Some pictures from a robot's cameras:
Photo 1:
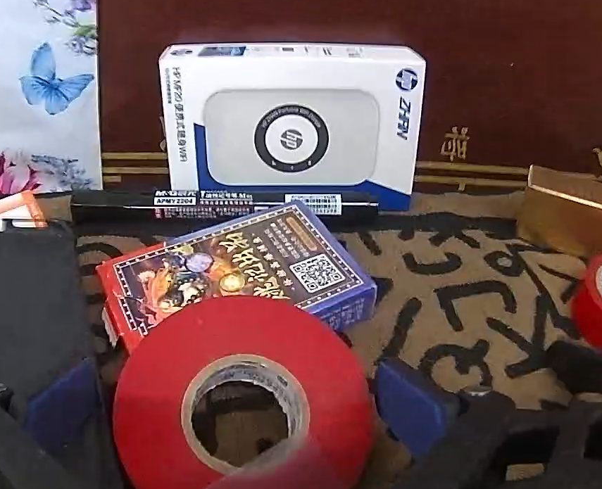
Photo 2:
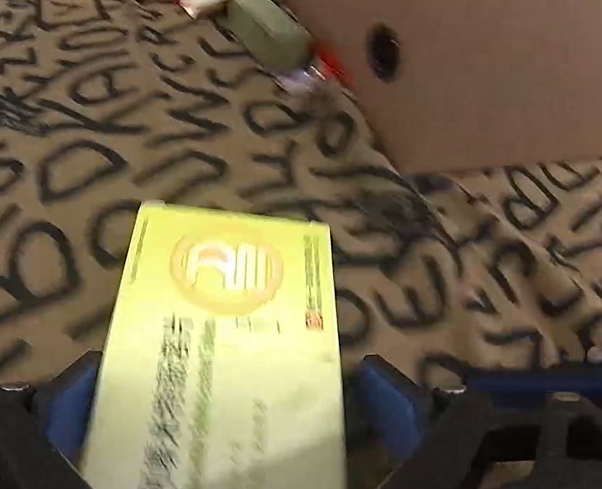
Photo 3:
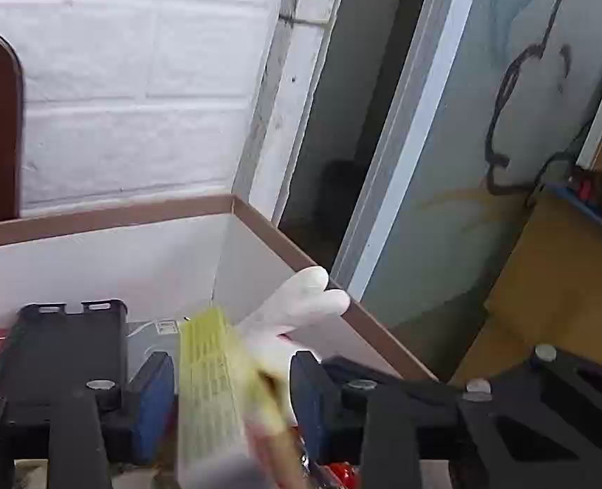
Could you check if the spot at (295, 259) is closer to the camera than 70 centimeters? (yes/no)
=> yes
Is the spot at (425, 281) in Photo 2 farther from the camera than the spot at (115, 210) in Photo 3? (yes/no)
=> no
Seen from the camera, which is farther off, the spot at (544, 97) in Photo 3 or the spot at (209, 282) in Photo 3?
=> the spot at (544, 97) in Photo 3
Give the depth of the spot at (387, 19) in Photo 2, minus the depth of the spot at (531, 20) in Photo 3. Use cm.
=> -39.6 centimeters
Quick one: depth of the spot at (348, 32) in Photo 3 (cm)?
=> 172.4 centimeters
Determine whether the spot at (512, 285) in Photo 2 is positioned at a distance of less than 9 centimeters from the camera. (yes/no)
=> no
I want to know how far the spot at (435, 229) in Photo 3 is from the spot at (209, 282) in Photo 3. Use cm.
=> 42.8 centimeters
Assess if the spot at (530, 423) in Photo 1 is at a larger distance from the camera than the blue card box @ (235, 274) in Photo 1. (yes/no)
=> no
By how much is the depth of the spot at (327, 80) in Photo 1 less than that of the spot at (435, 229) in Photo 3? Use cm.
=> 50.4 centimeters
